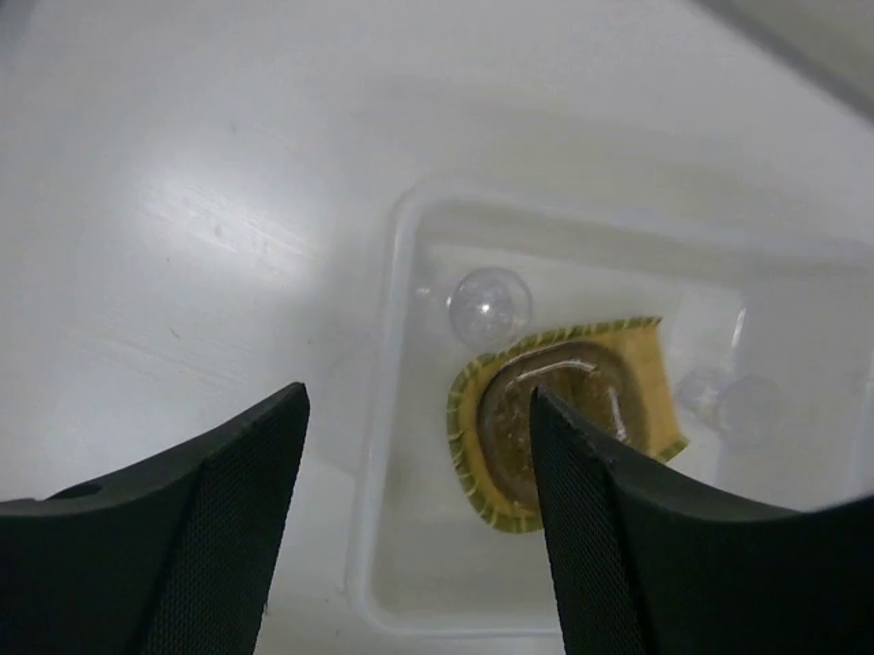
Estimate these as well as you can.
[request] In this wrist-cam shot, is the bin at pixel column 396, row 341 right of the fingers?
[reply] no
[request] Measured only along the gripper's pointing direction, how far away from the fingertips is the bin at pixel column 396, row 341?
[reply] 20.4 cm
